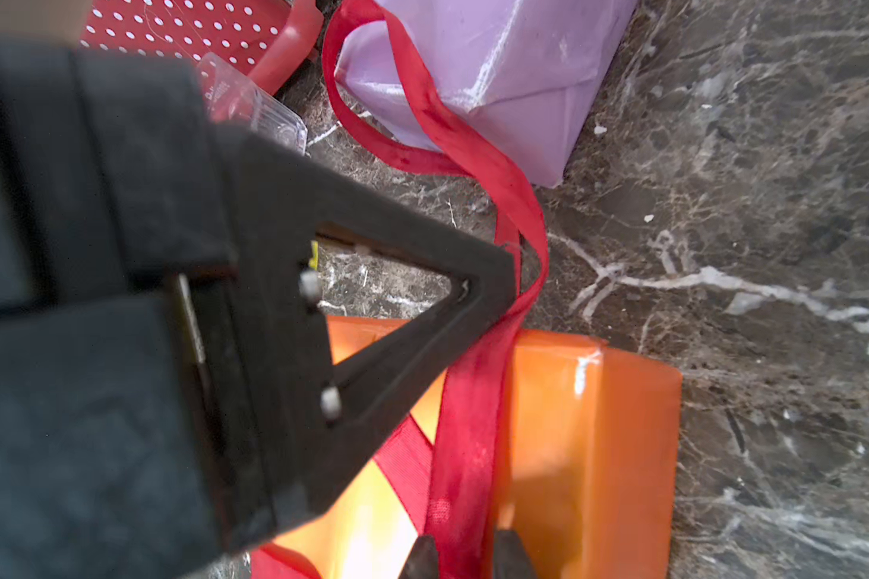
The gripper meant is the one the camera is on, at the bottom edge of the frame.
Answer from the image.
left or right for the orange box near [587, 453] Going by the photo, right.
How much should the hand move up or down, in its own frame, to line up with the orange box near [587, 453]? Move the gripper 2.4 centimetres up.
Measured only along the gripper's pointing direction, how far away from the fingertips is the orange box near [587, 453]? Around 0.6 centimetres to go.
